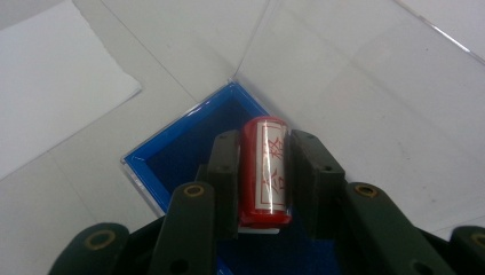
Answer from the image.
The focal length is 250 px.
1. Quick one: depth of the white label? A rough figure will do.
Approx. 10 centimeters
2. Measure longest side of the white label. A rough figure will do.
Approx. 3 centimeters
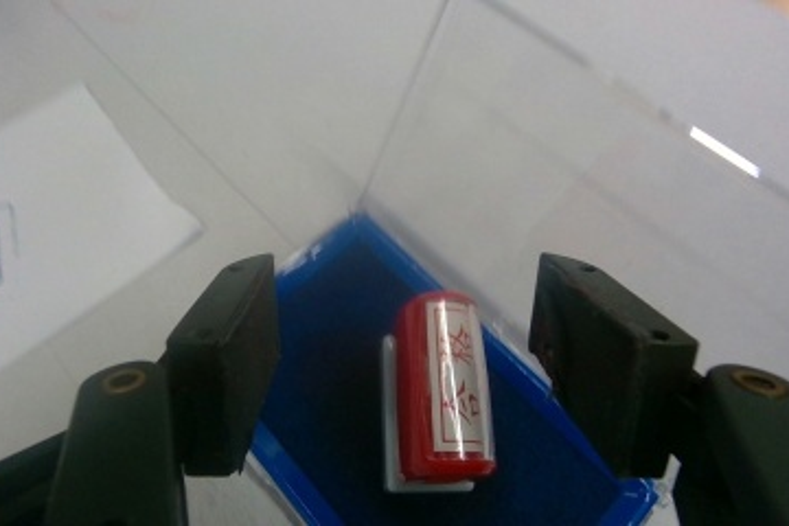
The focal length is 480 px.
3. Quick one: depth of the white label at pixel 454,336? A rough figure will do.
Approx. 13 centimeters
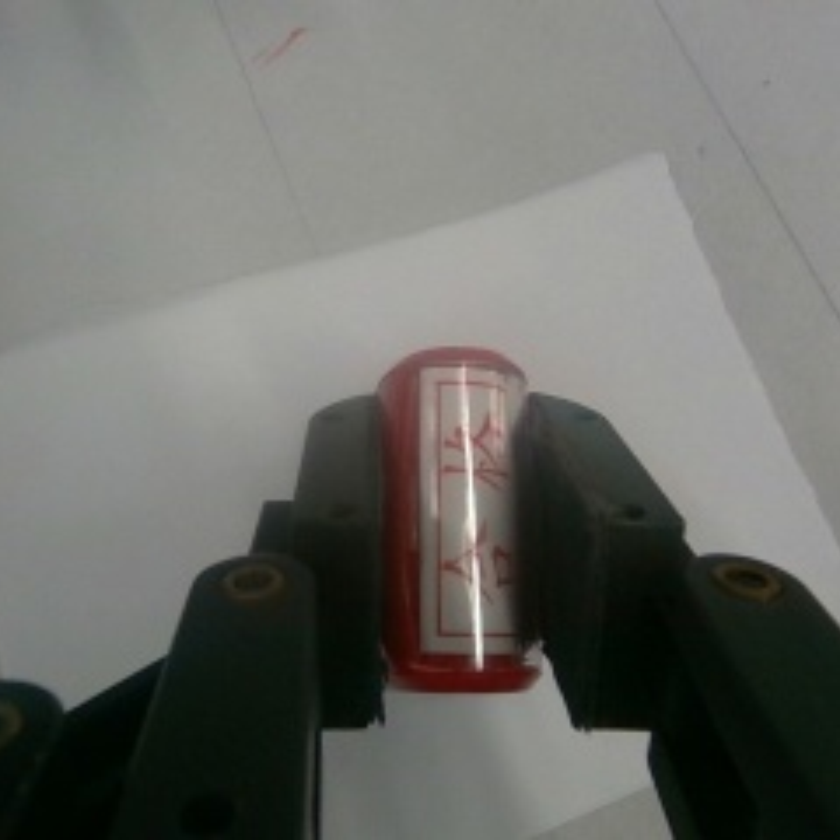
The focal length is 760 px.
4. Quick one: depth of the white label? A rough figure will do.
Approx. 9 centimeters
